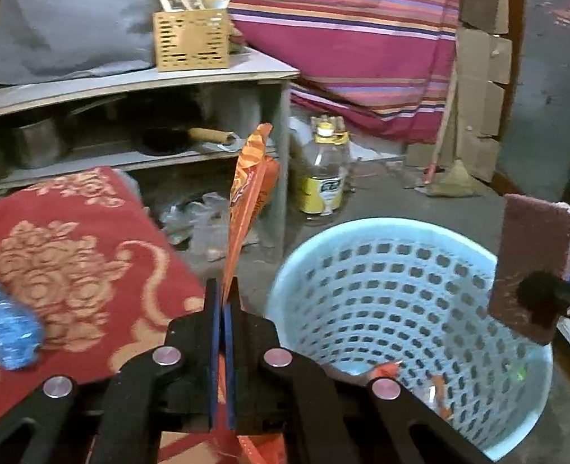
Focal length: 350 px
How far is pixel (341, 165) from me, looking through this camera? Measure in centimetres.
The depth is 111.6 cm.
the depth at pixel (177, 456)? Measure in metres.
Maybe 0.166 m.
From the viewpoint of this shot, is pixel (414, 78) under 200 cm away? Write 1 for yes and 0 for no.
1
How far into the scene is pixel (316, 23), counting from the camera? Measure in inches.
That's 38.3 in.
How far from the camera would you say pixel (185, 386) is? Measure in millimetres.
Around 73 mm.
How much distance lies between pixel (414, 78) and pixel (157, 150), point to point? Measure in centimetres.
I get 107.9 cm.
